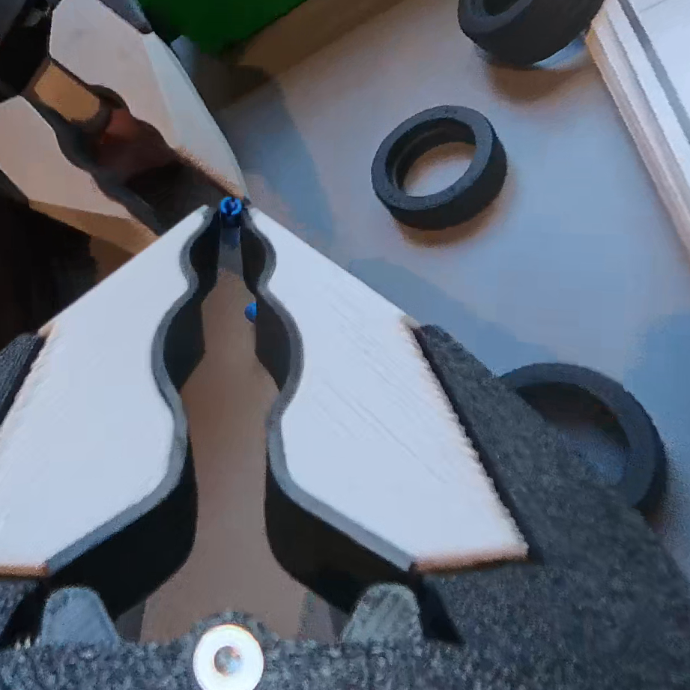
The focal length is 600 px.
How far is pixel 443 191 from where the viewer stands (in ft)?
0.650

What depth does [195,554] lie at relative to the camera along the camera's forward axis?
8.40 inches

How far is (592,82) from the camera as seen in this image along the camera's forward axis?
0.665ft

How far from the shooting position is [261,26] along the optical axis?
0.302 metres

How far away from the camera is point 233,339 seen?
0.784ft

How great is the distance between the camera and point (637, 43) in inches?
7.04

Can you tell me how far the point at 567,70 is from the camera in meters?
0.209
